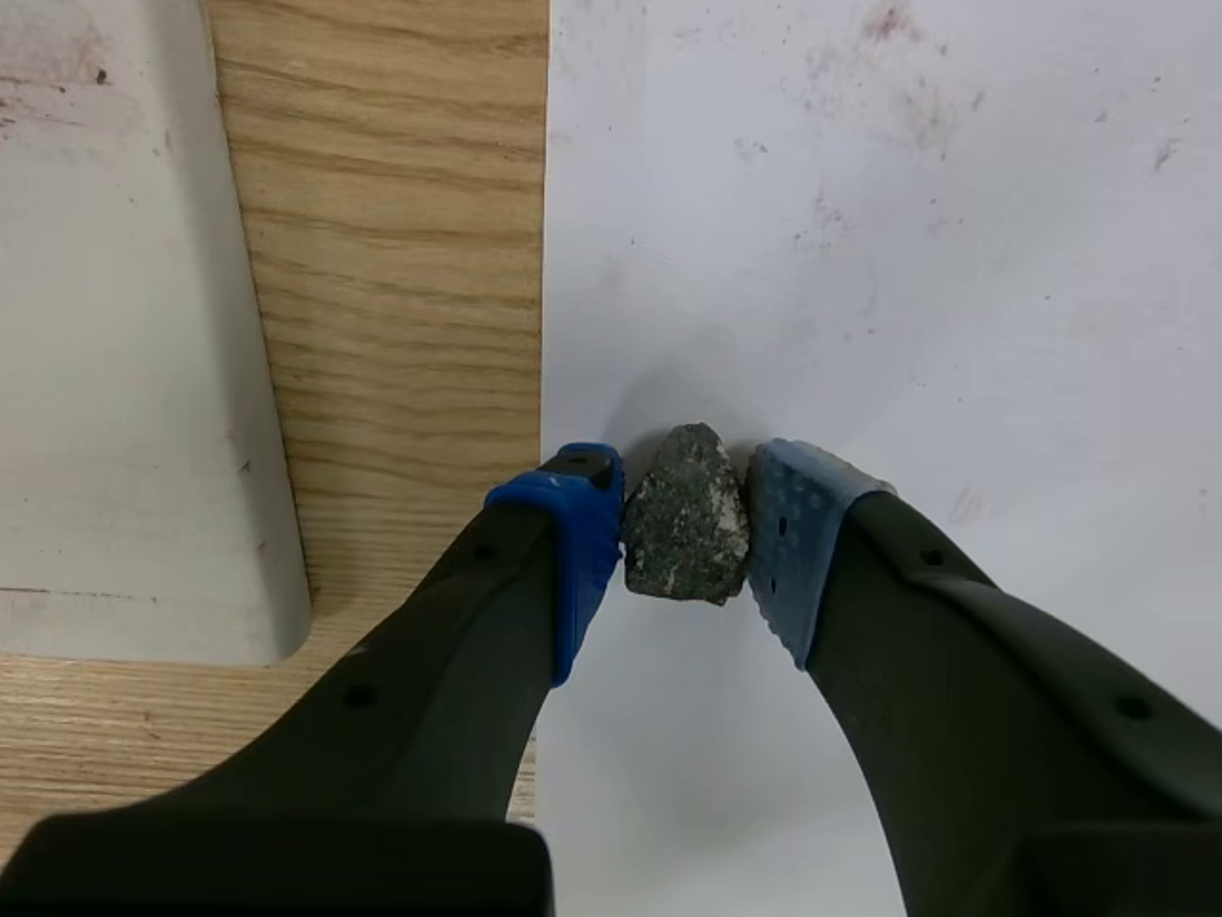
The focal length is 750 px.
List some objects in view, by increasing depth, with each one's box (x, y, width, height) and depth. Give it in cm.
- white paper sheet: [538, 0, 684, 917], 10.4 cm
- white plastic tray: [0, 0, 309, 663], 11.2 cm

